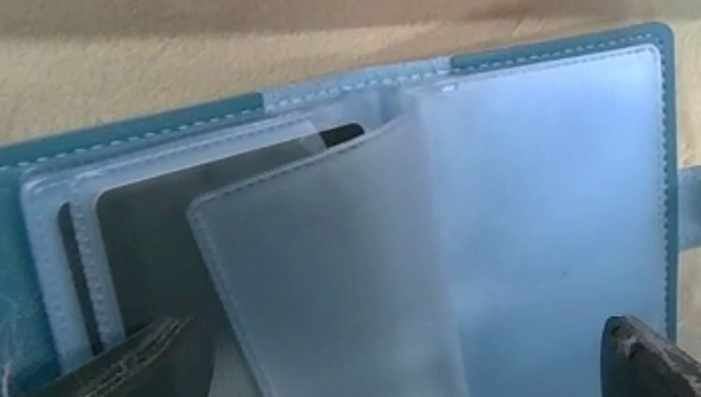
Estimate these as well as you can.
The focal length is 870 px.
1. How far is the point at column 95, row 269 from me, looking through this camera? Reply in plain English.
Along the camera's viewing axis, the point at column 95, row 269 is 15.0 centimeters out.
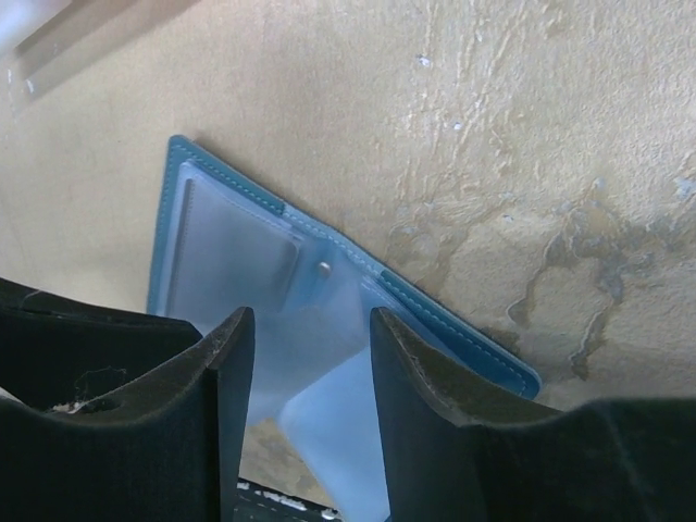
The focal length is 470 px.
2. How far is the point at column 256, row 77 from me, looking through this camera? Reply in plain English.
Along the camera's viewing axis, the point at column 256, row 77 is 16.2 centimeters out.
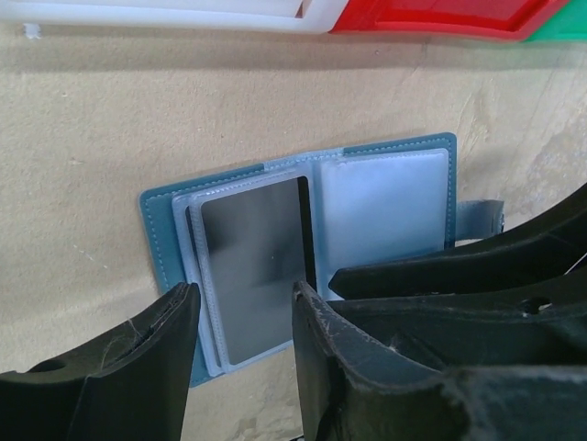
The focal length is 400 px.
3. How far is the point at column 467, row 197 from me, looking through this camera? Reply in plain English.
Along the camera's viewing axis, the point at column 467, row 197 is 27.1 centimeters out.
